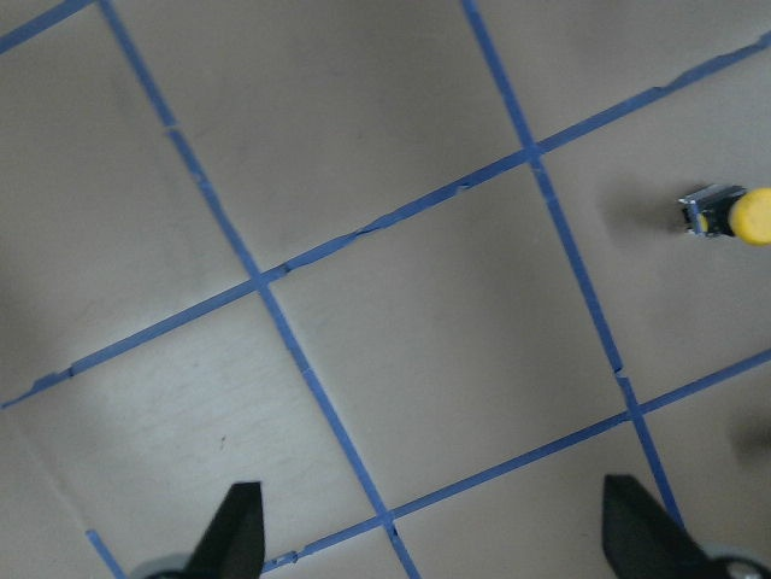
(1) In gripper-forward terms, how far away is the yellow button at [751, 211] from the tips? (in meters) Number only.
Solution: 0.226
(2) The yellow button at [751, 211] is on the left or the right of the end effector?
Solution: right
